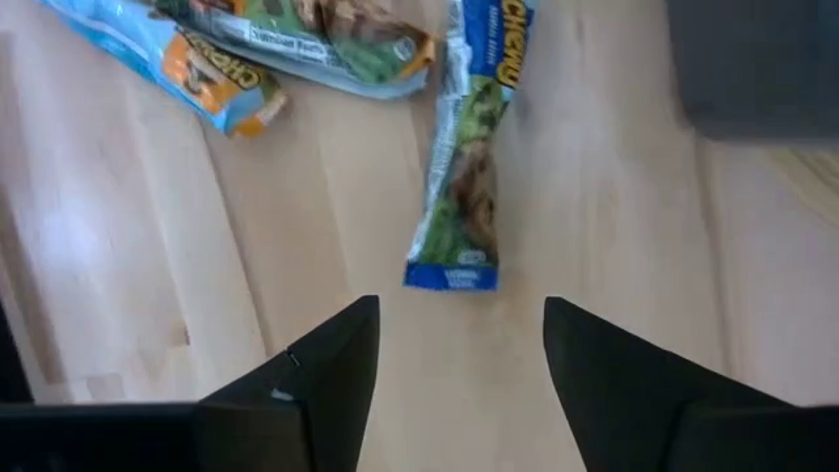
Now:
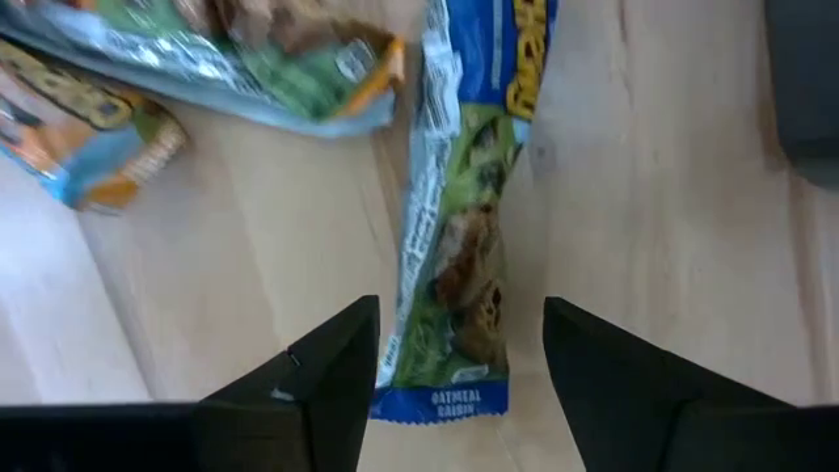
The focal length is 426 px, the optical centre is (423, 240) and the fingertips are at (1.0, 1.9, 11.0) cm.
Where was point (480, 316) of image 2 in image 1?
[479, 213]
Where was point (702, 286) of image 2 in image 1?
[633, 216]
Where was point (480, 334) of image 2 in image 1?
[479, 228]
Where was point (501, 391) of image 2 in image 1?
[492, 276]
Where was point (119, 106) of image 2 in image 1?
[253, 76]
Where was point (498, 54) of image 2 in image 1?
[493, 45]
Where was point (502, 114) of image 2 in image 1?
[495, 82]
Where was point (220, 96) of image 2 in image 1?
[316, 71]
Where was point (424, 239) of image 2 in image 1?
[443, 162]
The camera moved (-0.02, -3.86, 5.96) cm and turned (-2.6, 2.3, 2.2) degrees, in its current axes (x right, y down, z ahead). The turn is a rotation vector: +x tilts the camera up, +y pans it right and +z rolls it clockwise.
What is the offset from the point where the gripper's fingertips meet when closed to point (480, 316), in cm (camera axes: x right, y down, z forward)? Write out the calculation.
In image 1: (479, 213)
Lens distortion: small
With the camera's turn undone = (479, 213) rotated by (2.6, -2.3, -2.2) degrees = (460, 192)
Parallax in y = 192 - 316 = -124 px
Pixels from centre = 192 - 240 = -48 px
Depth = (focal length * move down - pixels from centre * move ahead) / parallax = (426 * (-3.86) - (-48) * 5.96) / (-124) = (-1644.36 - (-286.08)) / (-124) = -1358.28 / (-124) = 11.0 cm
Right of the camera = (x - centre x) * depth / focal length = (480 - 423) * 11.0 / 426 = 1.5 cm
Down from the camera = (y - centre y) * depth / focal length = (316 - 240) * 11.0 / 426 = 2.0 cm
Offset = (right, down, depth) - fingertips = (1.5, 2.0, 11.0) - (1.0, 1.9, 11.0) = (0.5, 0.1, 0.0) cm
Is that point where the fingertips would close? yes
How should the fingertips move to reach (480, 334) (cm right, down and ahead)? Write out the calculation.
In image 1: (479, 228)
Lens distortion: small
With the camera's turn undone = (479, 228) rotated by (2.6, -2.3, -2.2) degrees = (461, 207)
Parallax in y = 207 - 334 = -127 px
Pixels from centre = 207 - 240 = -33 px
Depth = (focal length * move down - pixels from centre * move ahead) / parallax = (426 * (-3.86) - (-33) * 5.96) / (-127) = (-1644.36 - (-196.68)) / (-127) = -1447.68 / (-127) = 11.4 cm
Right of the camera = (x - centre x) * depth / focal length = (480 - 423) * 11.4 / 426 = 1.5 cm
Down from the camera = (y - centre y) * depth / focal length = (334 - 240) * 11.4 / 426 = 2.5 cm
Offset = (right, down, depth) - fingertips = (1.5, 2.5, 11.4) - (1.0, 1.9, 11.0) = (0.5, 0.6, 0.4) cm
Is that point where the fingertips would close? yes
